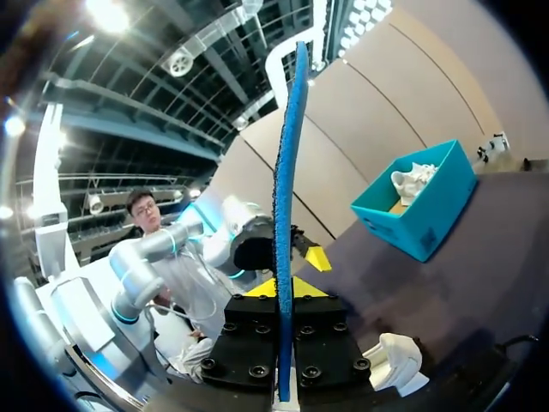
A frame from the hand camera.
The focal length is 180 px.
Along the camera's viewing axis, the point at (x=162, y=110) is 10.9 ft out.
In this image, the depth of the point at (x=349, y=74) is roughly 4.7 ft.
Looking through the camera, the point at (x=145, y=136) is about 10.7 ft away.
